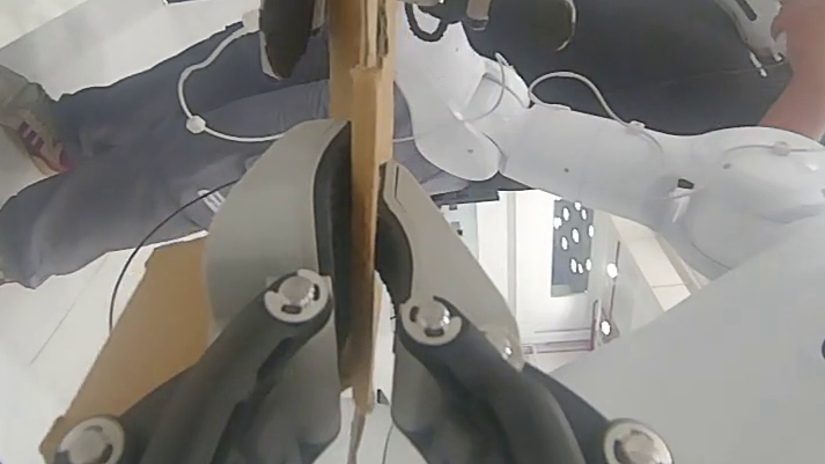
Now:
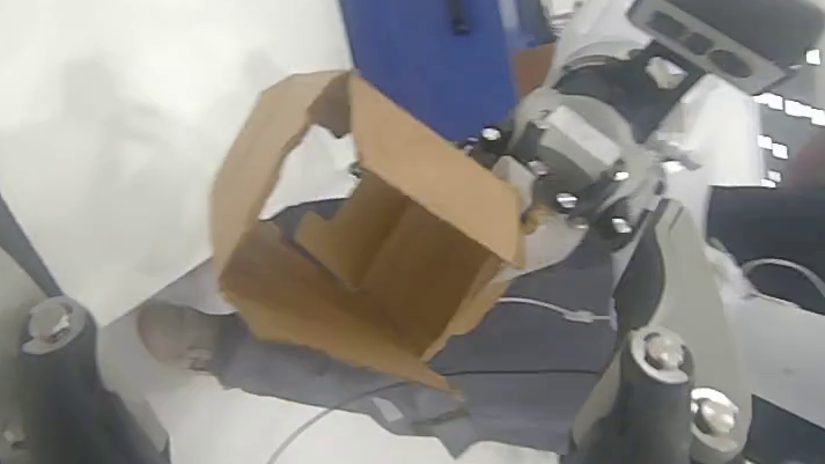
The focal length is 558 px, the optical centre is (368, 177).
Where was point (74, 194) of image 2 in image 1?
out of view
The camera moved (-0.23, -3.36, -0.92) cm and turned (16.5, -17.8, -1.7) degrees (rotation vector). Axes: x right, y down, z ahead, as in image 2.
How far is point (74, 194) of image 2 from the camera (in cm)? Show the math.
Match in image 1: out of view, so can't triangulate
Estimated depth ≈ 29.5 cm
